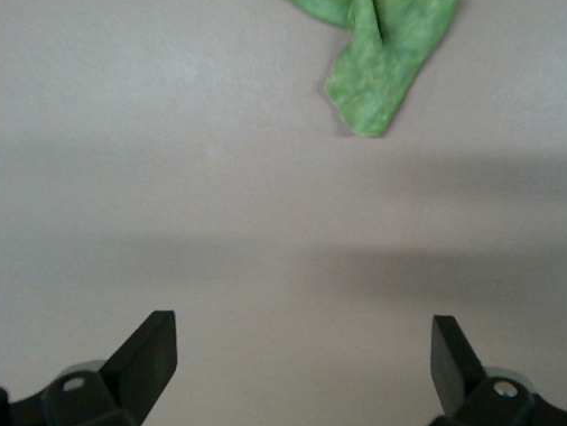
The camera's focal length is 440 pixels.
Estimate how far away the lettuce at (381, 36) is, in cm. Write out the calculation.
True span ≈ 8.9 cm
Endpoints: (335, 58), (459, 0)
Apparent span = sqrt((459 - 335)^2 + (58 - 0)^2) = 137 px
Distance from the camera = focal length * true span / apparent span = 440 * 8.9 / 137 = 28.6 cm
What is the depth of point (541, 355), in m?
0.32
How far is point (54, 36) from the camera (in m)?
0.31
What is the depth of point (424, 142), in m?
0.31
